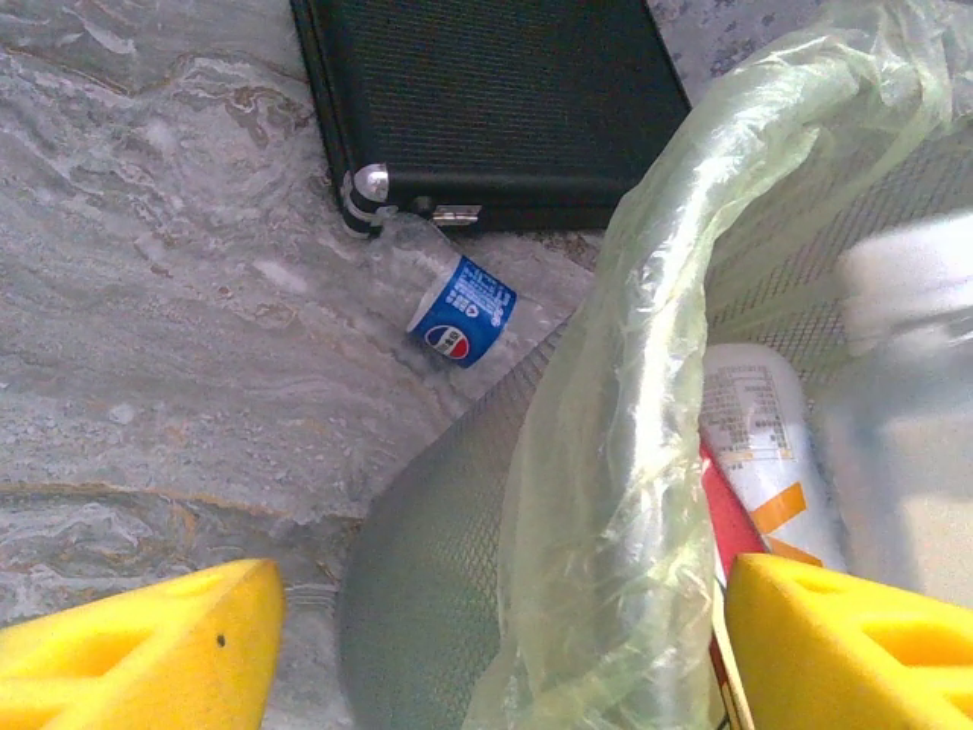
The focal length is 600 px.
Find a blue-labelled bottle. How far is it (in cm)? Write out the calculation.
Pixel: (456, 312)
Edges: (420, 341), (477, 265)
Span in the image = √((477 − 420)² + (341 − 265)²) = 95 px
Actual span ≈ 5.6 cm
Depth = focal length × actual span ÷ span in the image = 600 × 5.6 ÷ 95 = 35.4 cm
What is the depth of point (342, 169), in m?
0.35
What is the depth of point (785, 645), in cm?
7.4
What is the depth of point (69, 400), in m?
0.29
